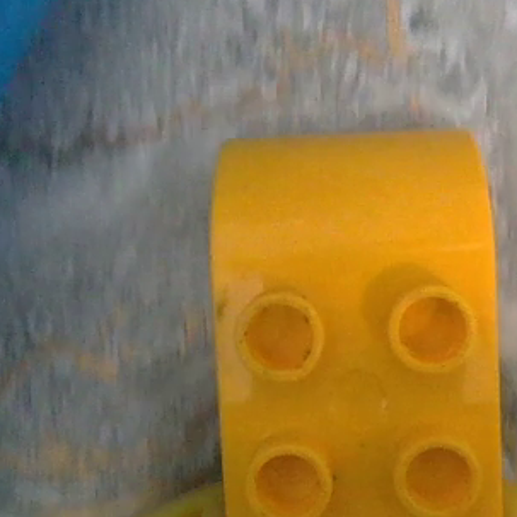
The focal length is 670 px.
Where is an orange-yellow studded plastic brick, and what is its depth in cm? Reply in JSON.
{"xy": [354, 256], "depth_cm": 7.2}
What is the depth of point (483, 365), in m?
0.073
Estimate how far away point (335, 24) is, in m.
0.090
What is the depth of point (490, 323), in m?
0.073
